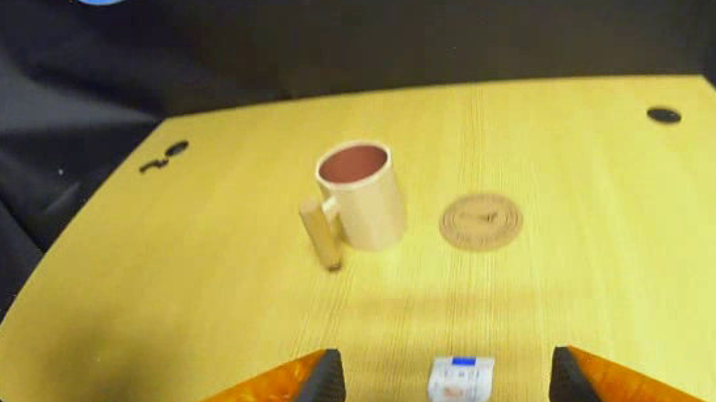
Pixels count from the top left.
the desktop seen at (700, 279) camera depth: 28 centimetres.
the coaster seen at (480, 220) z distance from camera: 43 centimetres.
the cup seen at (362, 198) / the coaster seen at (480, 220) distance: 13 centimetres.
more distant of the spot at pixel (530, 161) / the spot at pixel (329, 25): The spot at pixel (329, 25).
